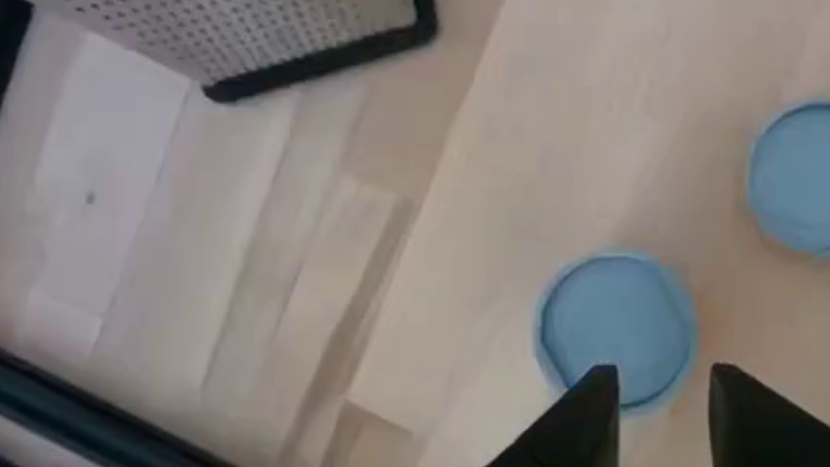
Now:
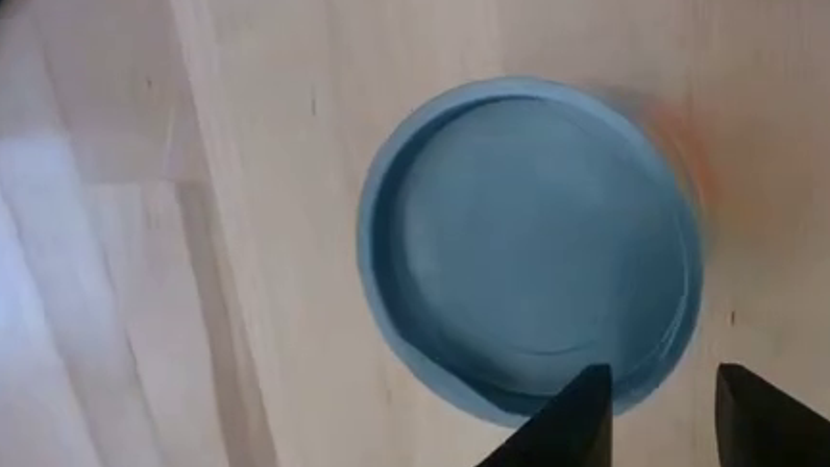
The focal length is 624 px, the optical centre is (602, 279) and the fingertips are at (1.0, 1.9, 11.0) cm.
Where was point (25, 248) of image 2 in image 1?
[272, 187]
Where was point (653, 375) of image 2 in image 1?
[652, 401]
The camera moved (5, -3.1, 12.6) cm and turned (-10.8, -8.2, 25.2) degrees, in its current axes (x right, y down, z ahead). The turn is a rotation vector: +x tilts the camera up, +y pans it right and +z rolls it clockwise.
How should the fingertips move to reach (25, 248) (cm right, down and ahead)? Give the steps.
In image 1: (272, 187)
Lens distortion: small
With the camera's turn undone = (272, 187) rotated by (10.8, 8.2, -25.2) degrees = (339, 203)
Disparity in x = 339 - 25 = 314 px
Pixels from centre = 339 - 602 = -263 px
Depth = (focal length * move right - pixels from centre * move ahead) / disparity = (624 * 5 - (-263) * 12.6) / 314 = (3120 - (-3313.8)) / 314 = 6433.8 / 314 = 20.5 cm
Right of the camera ~ -19.2 cm
Down from the camera ~ -1.0 cm
Offset = (right, down, depth) - fingertips = (-19.2, -1.0, 20.5) - (1.0, 1.9, 11.0) = (-20.2, -2.9, 9.5) cm
Is that point where the fingertips would close? no
